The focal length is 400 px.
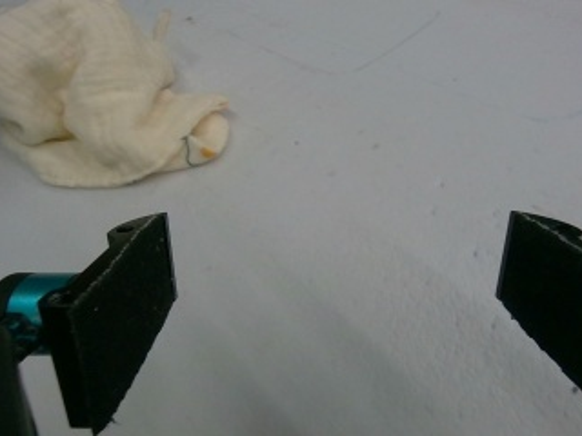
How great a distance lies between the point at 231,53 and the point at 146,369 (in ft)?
0.765

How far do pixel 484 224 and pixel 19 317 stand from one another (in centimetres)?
17.6

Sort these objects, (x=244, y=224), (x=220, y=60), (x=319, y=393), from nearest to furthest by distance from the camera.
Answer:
(x=319, y=393)
(x=244, y=224)
(x=220, y=60)

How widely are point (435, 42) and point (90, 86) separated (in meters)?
0.234

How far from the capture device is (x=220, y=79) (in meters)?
0.273

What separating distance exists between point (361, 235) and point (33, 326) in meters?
0.136

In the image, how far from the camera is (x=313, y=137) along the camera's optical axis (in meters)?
0.226

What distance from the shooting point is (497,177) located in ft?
0.650

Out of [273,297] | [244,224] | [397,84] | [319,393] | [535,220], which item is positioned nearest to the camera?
[535,220]

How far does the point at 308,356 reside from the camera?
14.5cm

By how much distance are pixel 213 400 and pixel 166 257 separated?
0.219 feet

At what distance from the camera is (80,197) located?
208 mm

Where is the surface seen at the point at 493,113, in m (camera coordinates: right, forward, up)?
(0.120, 0.231, 0.062)

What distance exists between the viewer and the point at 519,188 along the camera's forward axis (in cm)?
19.2

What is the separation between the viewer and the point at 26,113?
21.3cm

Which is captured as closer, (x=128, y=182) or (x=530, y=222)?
(x=530, y=222)

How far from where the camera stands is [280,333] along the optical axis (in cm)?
15.2

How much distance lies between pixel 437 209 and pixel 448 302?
4.9 cm

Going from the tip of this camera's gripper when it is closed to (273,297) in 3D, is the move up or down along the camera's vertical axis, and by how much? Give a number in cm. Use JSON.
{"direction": "down", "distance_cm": 2.6}

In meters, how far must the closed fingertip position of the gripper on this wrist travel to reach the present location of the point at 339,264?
0.061

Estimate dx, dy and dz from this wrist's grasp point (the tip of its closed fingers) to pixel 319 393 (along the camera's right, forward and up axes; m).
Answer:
(0.000, 0.025, -0.055)

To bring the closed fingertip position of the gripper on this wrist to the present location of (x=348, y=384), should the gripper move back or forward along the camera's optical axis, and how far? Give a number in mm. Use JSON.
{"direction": "forward", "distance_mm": 26}

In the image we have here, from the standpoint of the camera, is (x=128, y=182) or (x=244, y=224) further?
(x=128, y=182)

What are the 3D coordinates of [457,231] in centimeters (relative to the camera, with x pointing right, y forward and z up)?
(7.5, 17.8, -0.6)

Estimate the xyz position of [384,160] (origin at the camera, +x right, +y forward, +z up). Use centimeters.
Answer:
(5.0, 21.0, 3.1)

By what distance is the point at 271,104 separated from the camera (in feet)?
0.819
